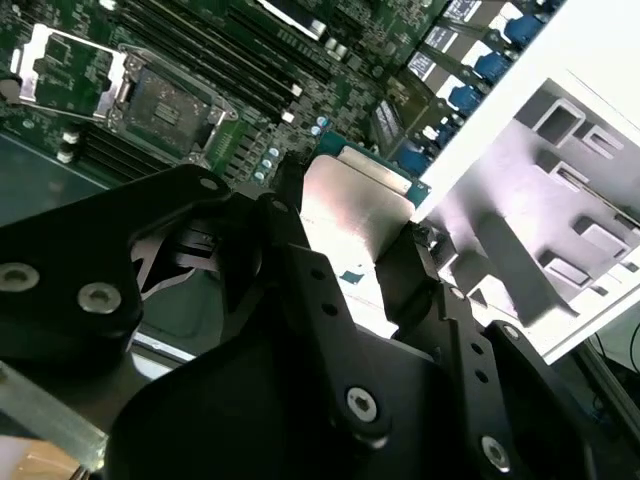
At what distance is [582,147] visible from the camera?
353 millimetres

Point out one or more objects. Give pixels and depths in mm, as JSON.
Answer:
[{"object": "lid", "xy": [349, 215], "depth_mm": 148}]

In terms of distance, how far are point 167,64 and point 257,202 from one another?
25.7 cm

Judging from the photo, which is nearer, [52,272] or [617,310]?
[52,272]

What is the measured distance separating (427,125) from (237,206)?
15.0cm

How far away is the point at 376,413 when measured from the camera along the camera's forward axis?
0.205ft

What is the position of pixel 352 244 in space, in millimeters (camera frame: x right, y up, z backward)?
(13, -2, -155)

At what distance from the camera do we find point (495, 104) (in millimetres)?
178

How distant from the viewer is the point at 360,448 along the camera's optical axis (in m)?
0.057

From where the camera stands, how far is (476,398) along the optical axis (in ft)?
0.248

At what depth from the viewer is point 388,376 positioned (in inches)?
3.07

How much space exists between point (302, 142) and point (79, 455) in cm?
30.8

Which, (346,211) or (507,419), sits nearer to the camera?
(507,419)

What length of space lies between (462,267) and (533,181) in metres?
0.109

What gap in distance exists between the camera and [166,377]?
0.062m

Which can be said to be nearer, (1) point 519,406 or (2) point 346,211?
(1) point 519,406

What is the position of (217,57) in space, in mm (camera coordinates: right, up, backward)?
(-78, 141, -307)

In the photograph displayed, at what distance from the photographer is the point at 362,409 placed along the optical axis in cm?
6.2
